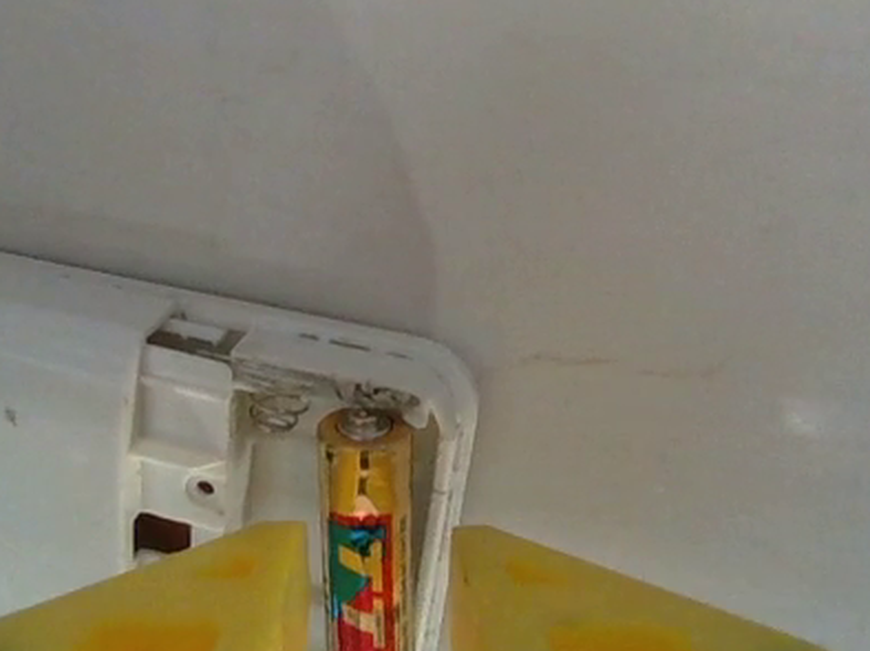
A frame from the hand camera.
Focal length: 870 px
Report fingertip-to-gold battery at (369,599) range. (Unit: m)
0.004 meters
